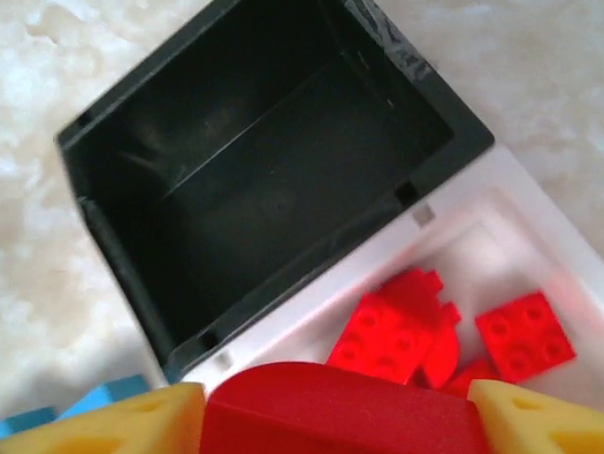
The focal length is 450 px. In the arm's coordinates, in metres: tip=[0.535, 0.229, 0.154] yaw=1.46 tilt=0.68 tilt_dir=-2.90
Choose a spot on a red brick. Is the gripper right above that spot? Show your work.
Red brick: pixel (339, 429)
Going straight down, the gripper lands at: (336, 404)
Error right in the picture: about 0.005 m
Error up in the picture: about 0.000 m
Picture right, in the arm's axes = (cos(yaw), sin(yaw)) = (cos(1.46), sin(1.46)) = (0.111, 0.994)
Picture up, in the arm's axes = (-sin(yaw), cos(yaw)) = (-0.994, 0.111)
Move = error right * picture right + error up * picture up = 0.005 * (0.111, 0.994) + 0.000 * (-0.994, 0.111) = (0.001, 0.005) m
New position = tip + move = (0.535, 0.229) + (0.001, 0.005) = (0.536, 0.234) m
Length of the move = sqrt(0.001^2 + 0.005^2) = 0.005 m
Lined up (within 0.02 m)? 0.005 < 0.02, so yes
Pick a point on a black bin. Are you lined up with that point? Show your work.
Black bin: pixel (276, 136)
Going straight down, the gripper lands at: (336, 404)
Error right in the picture: about -0.070 m
Error up in the picture: about 0.118 m
Picture right, in the arm's axes = (cos(yaw), sin(yaw)) = (cos(1.46), sin(1.46)) = (0.111, 0.994)
Picture up, in the arm's axes = (-sin(yaw), cos(yaw)) = (-0.994, 0.111)
Move = error right * picture right + error up * picture up = -0.070 * (0.111, 0.994) + 0.118 * (-0.994, 0.111) = (-0.125, -0.056) m
New position = tip + move = (0.535, 0.229) + (-0.125, -0.056) = (0.410, 0.173) m
Length of the move = sqrt((-0.125)^2 + (-0.056)^2) = 0.137 m
Lined up (within 0.02 m)? 0.137 >= 0.02, so no
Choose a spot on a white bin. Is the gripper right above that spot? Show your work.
White bin: pixel (488, 222)
Going straight down, the gripper lands at: (336, 404)
Error right in the picture: about 0.040 m
Error up in the picture: about 0.062 m
Picture right, in the arm's axes = (cos(yaw), sin(yaw)) = (cos(1.46), sin(1.46)) = (0.111, 0.994)
Picture up, in the arm's axes = (-sin(yaw), cos(yaw)) = (-0.994, 0.111)
Move = error right * picture right + error up * picture up = 0.040 * (0.111, 0.994) + 0.062 * (-0.994, 0.111) = (-0.057, 0.047) m
New position = tip + move = (0.535, 0.229) + (-0.057, 0.047) = (0.478, 0.276) m
Length of the move = sqrt((-0.057)^2 + 0.047^2) = 0.074 m
Lined up (within 0.02 m)? 0.074 >= 0.02, so no
